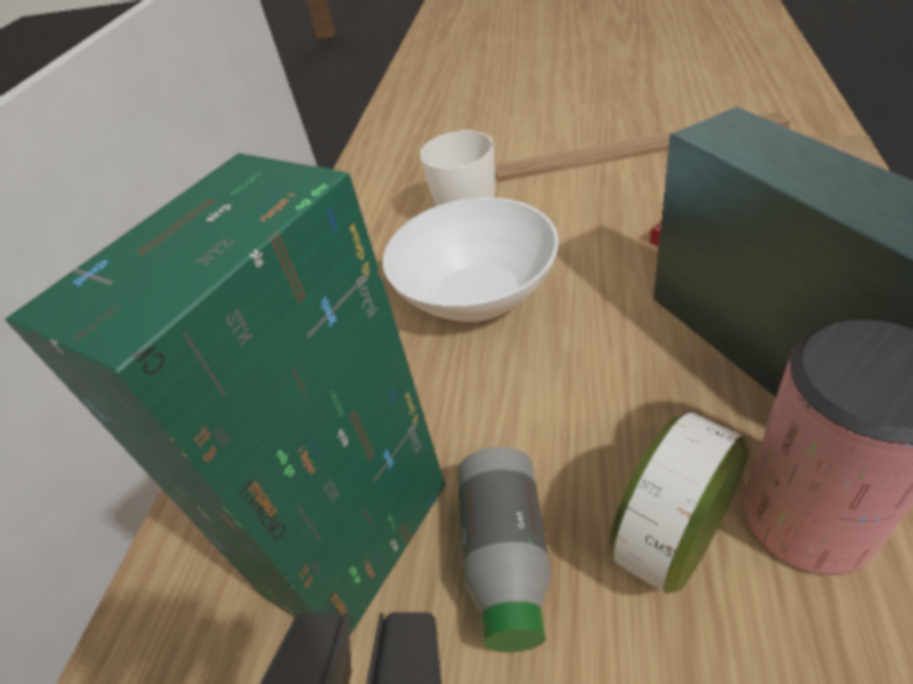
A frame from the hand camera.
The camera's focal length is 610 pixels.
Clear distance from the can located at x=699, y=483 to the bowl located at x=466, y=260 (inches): 5.8 inches
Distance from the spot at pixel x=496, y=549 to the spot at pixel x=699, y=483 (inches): 4.0 inches
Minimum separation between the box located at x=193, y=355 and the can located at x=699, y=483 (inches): 4.3 inches
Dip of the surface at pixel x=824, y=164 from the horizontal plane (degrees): 0°
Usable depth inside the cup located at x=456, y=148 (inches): 2.7 inches
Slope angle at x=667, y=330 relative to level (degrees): 0°
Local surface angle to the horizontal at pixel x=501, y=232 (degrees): 53°
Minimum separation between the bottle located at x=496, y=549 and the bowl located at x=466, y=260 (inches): 4.5 inches
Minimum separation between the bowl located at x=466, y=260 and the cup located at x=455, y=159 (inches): 0.6 inches
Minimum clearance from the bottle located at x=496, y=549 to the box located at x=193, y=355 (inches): 0.5 inches
